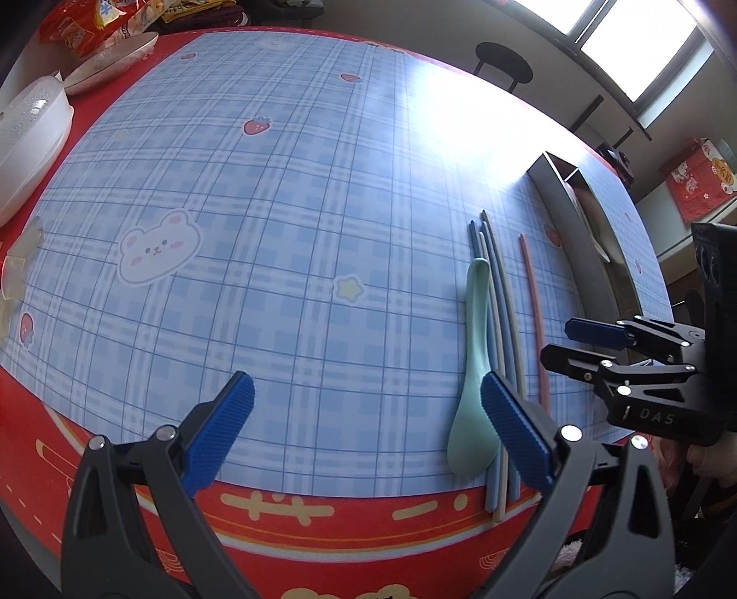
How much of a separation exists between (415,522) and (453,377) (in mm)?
99

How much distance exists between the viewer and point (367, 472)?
138 millimetres

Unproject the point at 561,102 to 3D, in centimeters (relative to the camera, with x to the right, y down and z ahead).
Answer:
(97.3, -97.4, 92.2)

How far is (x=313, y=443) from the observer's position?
0.451 feet

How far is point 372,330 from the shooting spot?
171 mm

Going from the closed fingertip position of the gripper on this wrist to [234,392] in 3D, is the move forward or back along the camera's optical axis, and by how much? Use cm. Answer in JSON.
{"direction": "back", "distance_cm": 3.8}

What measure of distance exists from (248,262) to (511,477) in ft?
0.752

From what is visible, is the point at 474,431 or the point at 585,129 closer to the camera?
the point at 474,431

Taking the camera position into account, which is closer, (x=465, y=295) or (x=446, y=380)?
(x=446, y=380)

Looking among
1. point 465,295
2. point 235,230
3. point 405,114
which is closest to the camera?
point 235,230

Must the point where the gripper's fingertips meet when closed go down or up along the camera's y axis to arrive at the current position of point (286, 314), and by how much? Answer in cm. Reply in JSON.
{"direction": "up", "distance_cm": 2.5}

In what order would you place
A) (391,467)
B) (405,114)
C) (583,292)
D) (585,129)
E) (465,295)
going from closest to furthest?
(391,467), (465,295), (583,292), (405,114), (585,129)

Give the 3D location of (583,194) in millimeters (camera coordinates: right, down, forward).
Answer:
(296, -140, 289)

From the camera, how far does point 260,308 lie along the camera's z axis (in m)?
0.157

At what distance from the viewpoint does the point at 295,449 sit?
0.134 metres

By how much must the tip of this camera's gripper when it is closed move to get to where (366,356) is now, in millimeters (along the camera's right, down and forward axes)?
(-1, 0, 33)

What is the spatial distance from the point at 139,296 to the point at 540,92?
1590mm

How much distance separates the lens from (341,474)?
0.135 meters

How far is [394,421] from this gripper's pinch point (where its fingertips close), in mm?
47

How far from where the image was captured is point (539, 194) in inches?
11.33

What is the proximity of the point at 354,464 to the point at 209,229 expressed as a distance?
173mm

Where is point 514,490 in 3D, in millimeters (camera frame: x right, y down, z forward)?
(103, 137, 146)

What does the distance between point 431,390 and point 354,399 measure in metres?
0.049

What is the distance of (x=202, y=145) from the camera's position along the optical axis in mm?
189

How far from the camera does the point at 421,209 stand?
0.218m

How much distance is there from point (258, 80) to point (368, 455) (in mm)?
377

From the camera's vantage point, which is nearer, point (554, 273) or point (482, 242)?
point (482, 242)
